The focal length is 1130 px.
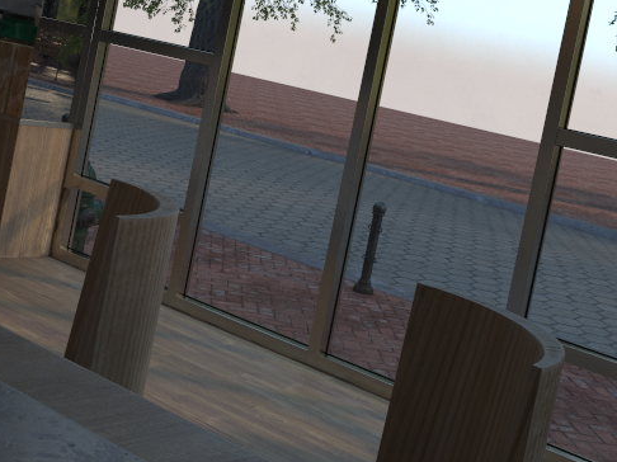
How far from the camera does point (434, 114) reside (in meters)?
5.04

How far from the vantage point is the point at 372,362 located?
5259 mm

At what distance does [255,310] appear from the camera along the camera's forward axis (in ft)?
18.7

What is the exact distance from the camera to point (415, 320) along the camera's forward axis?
1901 mm

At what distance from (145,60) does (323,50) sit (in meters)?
1.24

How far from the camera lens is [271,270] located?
5.63 m

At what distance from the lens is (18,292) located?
5.69m

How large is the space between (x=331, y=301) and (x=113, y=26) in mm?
2174

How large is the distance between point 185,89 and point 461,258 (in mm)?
1901

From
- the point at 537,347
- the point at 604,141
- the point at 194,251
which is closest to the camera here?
the point at 537,347

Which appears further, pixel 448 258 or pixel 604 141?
pixel 448 258

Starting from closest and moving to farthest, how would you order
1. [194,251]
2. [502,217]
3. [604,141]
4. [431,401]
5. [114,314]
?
[431,401], [114,314], [604,141], [502,217], [194,251]

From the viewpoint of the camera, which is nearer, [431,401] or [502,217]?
[431,401]

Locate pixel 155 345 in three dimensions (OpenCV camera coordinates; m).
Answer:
(-0.69, 0.52, 5.25)

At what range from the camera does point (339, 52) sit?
17.6 feet

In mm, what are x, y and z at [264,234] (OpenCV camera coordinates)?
(-217, 12, 5660)

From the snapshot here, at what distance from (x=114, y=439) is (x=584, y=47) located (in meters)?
3.80

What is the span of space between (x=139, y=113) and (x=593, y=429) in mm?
3010

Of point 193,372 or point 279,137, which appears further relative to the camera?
point 279,137

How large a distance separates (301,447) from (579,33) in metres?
1.98

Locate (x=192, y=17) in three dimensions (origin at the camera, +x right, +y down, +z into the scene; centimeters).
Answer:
(-63, -114, 598)

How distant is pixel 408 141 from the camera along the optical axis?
5128 millimetres

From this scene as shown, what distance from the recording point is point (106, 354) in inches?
79.6
